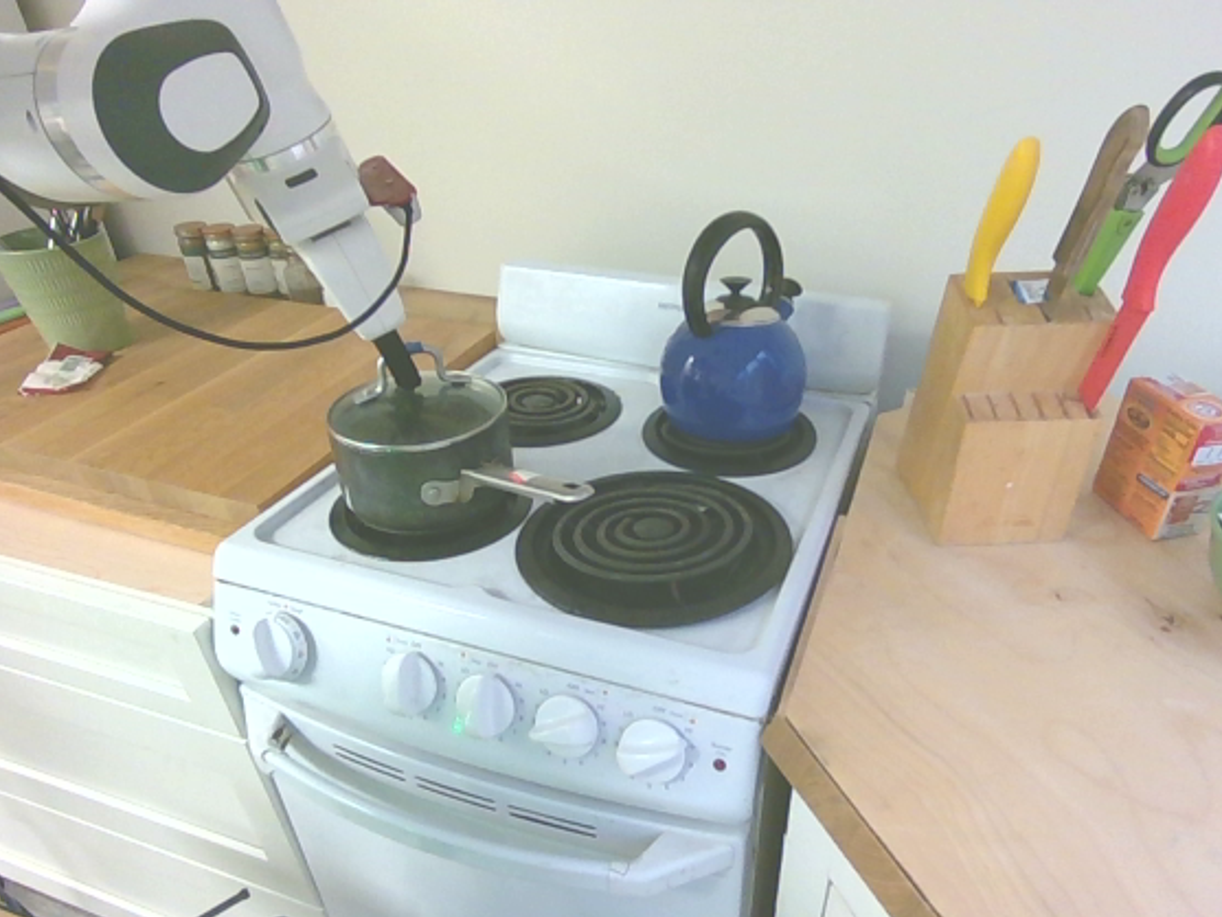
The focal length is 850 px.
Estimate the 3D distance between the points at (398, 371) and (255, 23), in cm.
26.6
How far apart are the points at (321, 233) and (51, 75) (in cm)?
15.8
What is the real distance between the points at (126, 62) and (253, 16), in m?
0.101
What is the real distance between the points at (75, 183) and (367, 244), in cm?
16.6
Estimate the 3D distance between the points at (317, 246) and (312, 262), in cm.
1.1
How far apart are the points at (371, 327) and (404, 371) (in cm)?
12.0
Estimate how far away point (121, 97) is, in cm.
45.4
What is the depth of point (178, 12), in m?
0.481
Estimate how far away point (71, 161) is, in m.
0.485
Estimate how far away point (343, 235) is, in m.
0.569
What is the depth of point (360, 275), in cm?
57.9
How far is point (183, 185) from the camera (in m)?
0.498
